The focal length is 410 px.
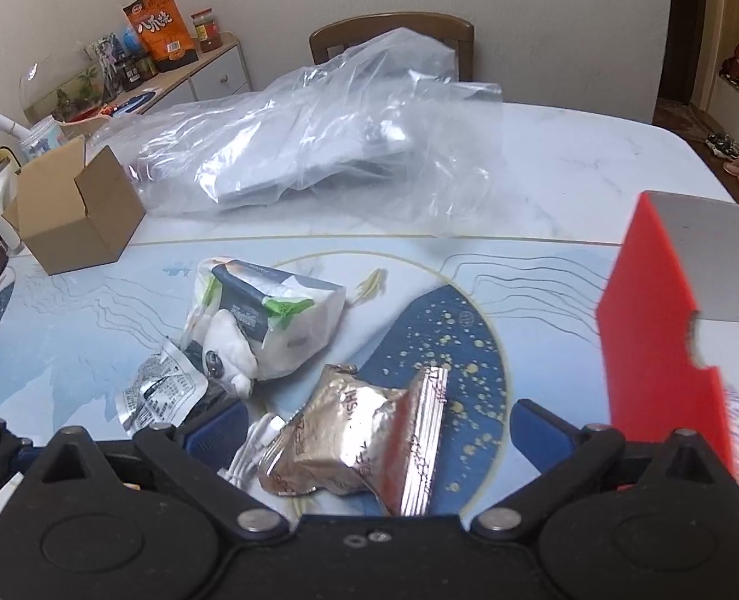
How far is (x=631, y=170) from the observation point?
0.376 m

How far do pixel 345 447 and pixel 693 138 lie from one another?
2.781 meters

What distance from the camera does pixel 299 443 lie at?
0.204m

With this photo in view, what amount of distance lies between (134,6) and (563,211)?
119.9 centimetres

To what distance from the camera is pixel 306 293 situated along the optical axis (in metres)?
0.260

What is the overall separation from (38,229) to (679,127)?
2.974 m

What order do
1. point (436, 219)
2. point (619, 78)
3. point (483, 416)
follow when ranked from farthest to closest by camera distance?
point (619, 78) → point (436, 219) → point (483, 416)

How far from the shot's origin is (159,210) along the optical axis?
43.0cm

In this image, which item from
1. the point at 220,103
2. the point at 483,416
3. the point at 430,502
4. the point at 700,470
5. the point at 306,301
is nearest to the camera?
the point at 700,470

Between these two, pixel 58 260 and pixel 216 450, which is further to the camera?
pixel 58 260

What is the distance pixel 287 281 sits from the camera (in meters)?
0.267

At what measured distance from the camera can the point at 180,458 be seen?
7.4 centimetres

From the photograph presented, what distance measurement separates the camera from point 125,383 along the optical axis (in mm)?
284

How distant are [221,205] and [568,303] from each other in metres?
0.332

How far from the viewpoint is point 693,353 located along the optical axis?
130 mm

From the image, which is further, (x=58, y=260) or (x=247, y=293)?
(x=58, y=260)

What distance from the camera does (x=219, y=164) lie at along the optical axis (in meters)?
0.377

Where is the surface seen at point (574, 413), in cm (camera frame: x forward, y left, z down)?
(22.1, -12.6, 7.0)

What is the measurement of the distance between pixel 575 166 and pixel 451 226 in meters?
0.179

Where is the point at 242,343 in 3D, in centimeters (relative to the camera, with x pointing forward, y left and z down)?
(24.0, 7.8, 2.6)

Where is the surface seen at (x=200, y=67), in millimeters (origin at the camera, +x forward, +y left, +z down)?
(891, 455, -620)

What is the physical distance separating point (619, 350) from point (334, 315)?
0.618ft

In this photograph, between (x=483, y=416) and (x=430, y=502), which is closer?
(x=430, y=502)
